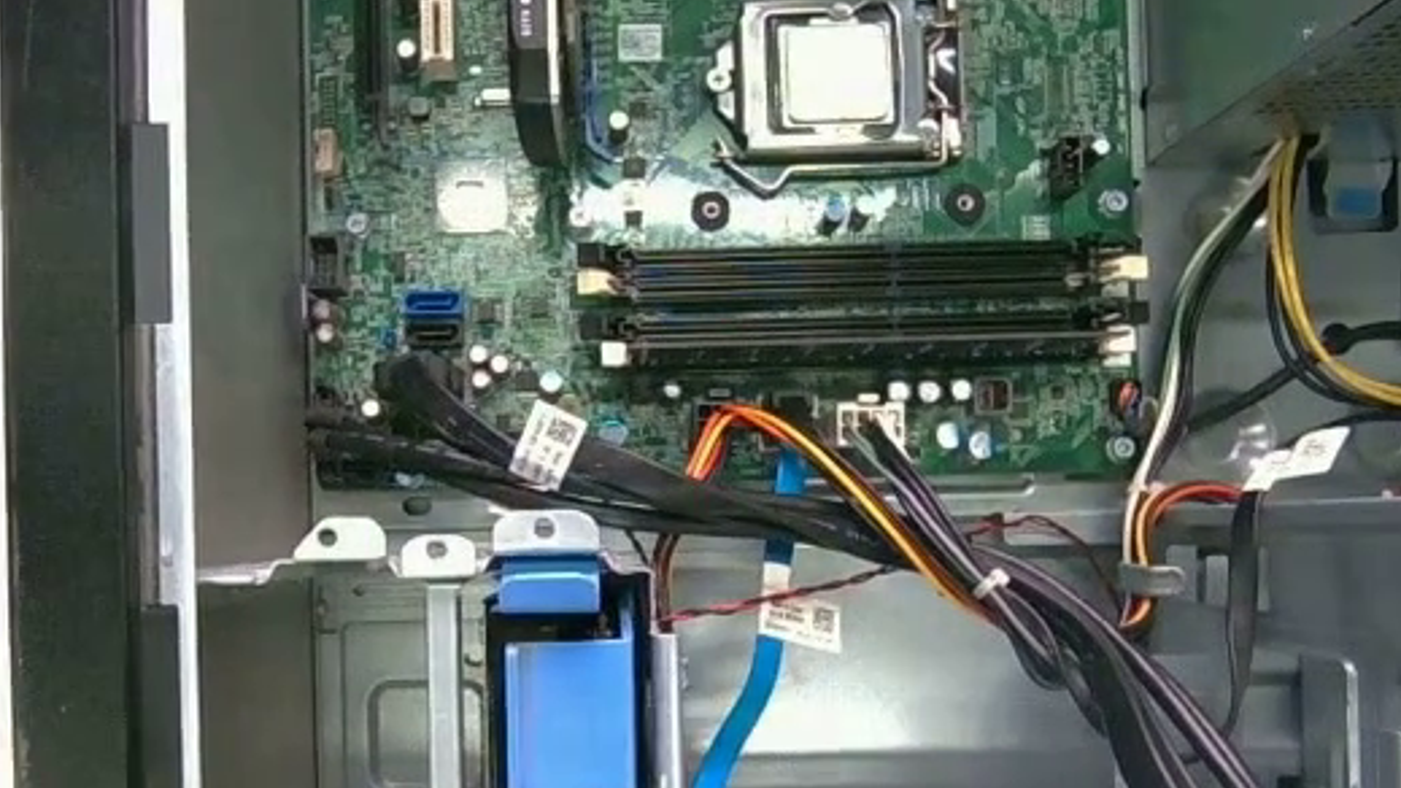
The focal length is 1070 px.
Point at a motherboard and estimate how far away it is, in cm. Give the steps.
Position in the image: (678, 141)
Edge pixels: (311, 171), (1135, 171)
Size in the image = 1135 − 311 = 824 px
Physical size ≈ 24.4 cm
Distance = focal length × physical size ÷ size in the image = 1070 × 24.4 ÷ 824 = 31.7 cm
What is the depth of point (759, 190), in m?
0.315
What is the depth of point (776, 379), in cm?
31.0
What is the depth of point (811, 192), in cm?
31.7
